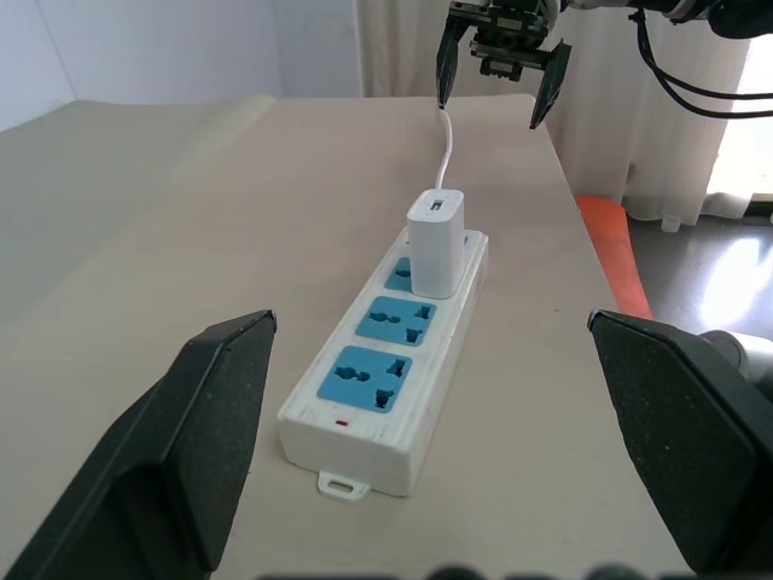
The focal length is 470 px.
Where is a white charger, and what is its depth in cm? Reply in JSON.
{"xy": [435, 242], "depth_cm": 23.2}
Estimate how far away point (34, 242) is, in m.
0.421
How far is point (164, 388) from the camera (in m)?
0.067
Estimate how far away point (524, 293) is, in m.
0.308
